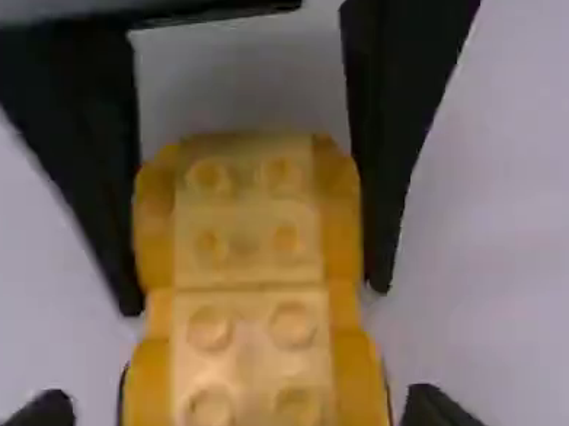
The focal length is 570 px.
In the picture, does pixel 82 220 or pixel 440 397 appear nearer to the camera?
pixel 440 397

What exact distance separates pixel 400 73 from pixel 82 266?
0.349 ft

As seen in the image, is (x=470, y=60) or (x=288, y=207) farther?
(x=470, y=60)

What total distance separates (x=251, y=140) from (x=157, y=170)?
23 mm

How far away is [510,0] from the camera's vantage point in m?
0.203

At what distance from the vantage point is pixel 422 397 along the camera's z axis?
0.087 meters

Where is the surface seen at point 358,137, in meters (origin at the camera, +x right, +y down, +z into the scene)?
(0.016, -0.017, 0.129)

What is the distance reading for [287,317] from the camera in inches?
4.56

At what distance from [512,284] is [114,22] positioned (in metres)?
0.126

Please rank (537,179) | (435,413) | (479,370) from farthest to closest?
(537,179)
(479,370)
(435,413)

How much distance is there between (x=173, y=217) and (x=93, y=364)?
0.056 meters

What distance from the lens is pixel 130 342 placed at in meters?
0.155

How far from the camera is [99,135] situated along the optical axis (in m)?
0.118

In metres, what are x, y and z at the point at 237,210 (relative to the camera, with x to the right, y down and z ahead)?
(-0.010, -0.001, 0.125)

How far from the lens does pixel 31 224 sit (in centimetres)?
17.0

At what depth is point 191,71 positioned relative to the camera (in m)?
0.192

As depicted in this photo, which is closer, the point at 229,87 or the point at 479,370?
the point at 479,370

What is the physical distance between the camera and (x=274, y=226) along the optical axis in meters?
0.124

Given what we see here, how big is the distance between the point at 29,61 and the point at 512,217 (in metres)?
0.135

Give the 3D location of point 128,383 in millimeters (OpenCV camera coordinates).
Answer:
(-32, 35, 114)

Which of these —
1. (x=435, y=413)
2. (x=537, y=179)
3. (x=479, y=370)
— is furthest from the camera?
(x=537, y=179)

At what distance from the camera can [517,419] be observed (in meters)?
0.148

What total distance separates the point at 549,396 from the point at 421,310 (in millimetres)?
37
